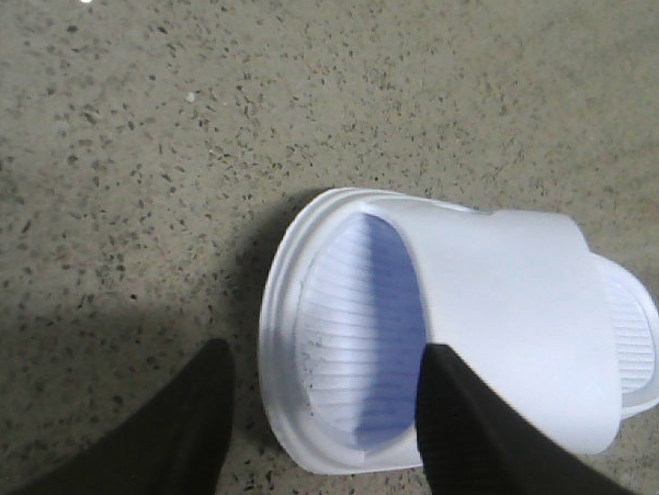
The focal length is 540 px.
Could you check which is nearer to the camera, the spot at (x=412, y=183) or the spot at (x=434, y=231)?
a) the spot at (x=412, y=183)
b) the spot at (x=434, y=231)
b
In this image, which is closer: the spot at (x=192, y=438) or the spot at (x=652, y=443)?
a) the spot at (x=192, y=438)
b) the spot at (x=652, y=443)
a
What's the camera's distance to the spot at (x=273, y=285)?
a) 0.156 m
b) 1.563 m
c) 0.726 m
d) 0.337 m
a
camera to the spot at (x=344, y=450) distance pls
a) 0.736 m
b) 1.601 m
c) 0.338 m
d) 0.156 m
d
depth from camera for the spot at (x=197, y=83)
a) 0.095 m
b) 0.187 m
b
